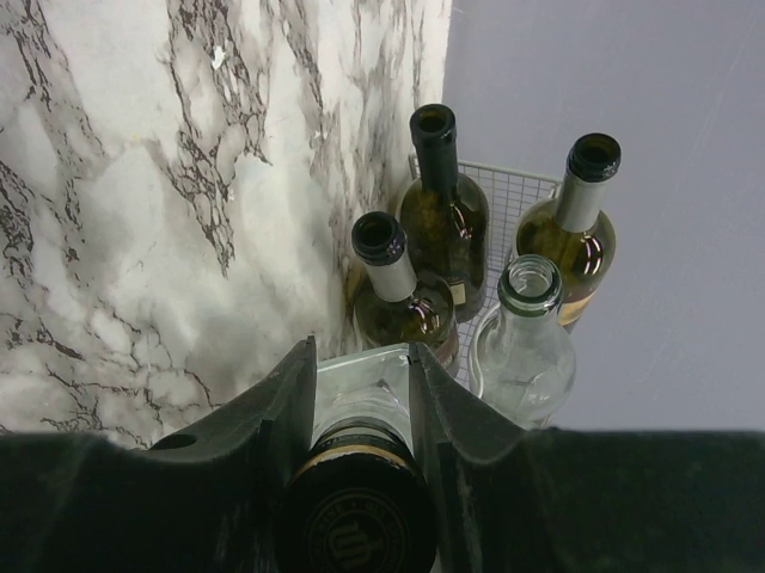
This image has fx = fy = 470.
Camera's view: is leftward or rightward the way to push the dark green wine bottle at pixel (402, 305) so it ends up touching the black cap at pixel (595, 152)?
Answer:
Rightward.
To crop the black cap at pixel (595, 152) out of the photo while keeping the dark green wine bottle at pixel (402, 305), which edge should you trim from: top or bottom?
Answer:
Top.
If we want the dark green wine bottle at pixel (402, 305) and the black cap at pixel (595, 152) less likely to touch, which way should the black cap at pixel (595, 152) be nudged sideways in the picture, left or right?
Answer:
Right.
